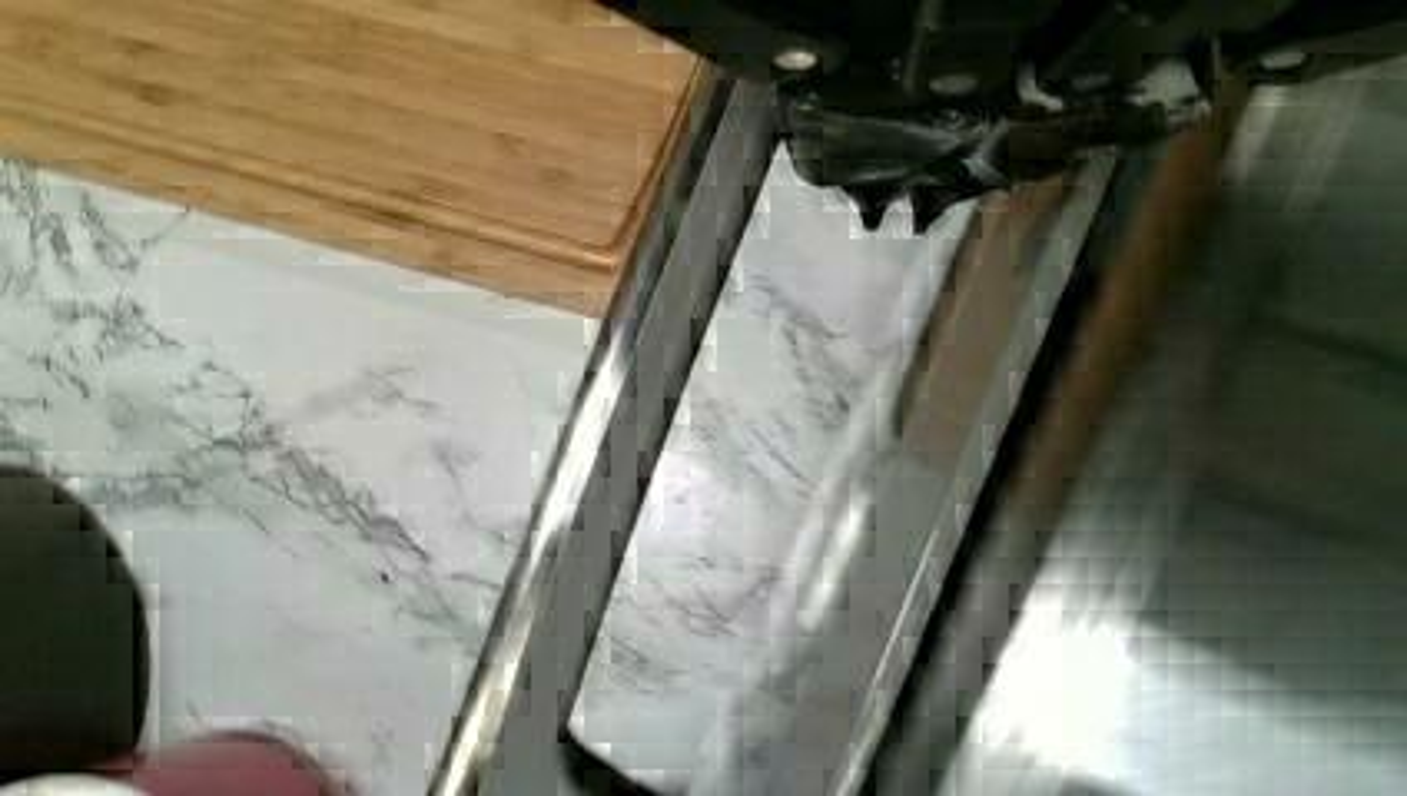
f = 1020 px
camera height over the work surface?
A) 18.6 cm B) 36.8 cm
B
